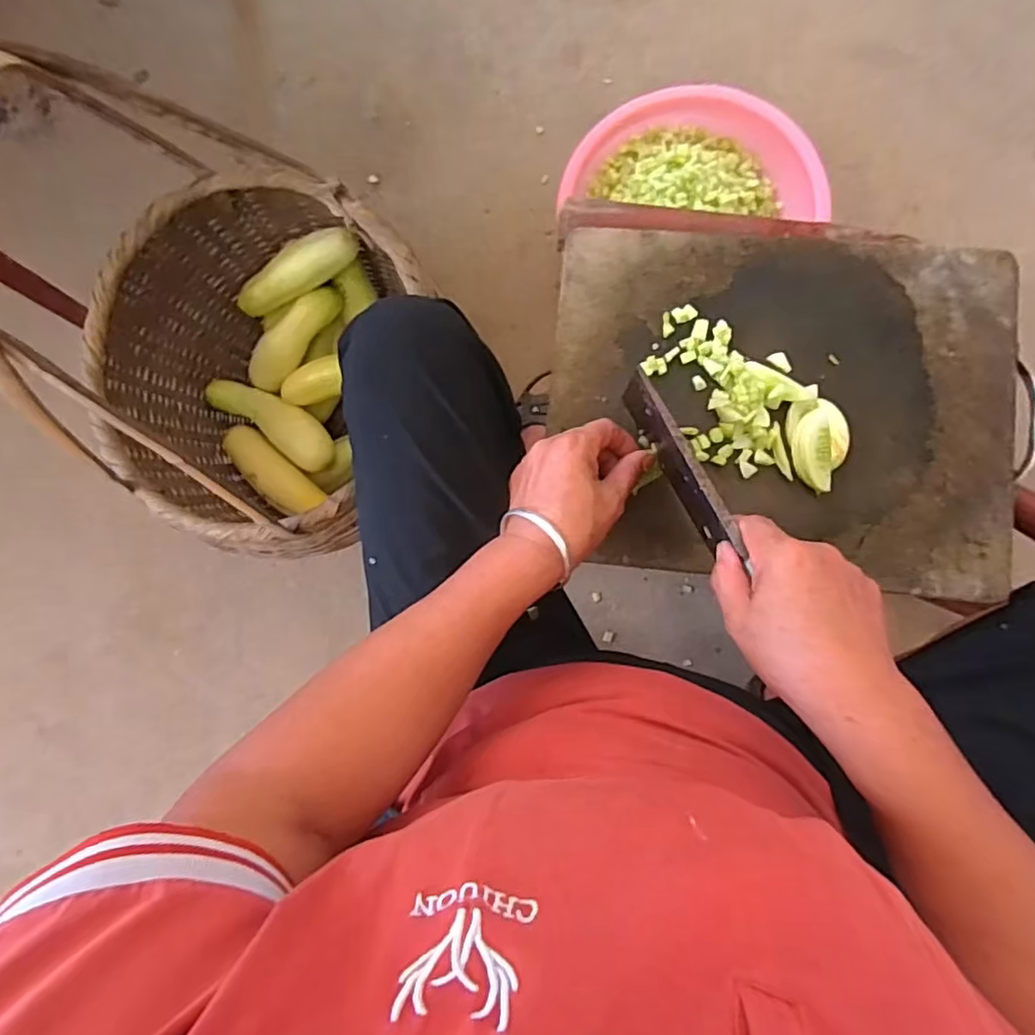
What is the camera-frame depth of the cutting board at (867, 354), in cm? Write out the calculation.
Edges: (550, 413), (1014, 413)
Real size across the line of sight ≈ 36.5 cm
Size in the image = 1014 - 550 = 464 px
Focal length ≈ 610 px
Depth = focal length · real size / size in the image = 610 · 36.5 / 464 = 48.0 cm
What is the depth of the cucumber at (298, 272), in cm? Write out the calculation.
Edges: (236, 301), (357, 236)
Real size across the line of sight ≈ 16.8 cm
Size in the image = √((357 - 236)² + (301 - 236)²) = 137 px
Depth = focal length · real size / size in the image = 610 · 16.8 / 137 = 74.8 cm
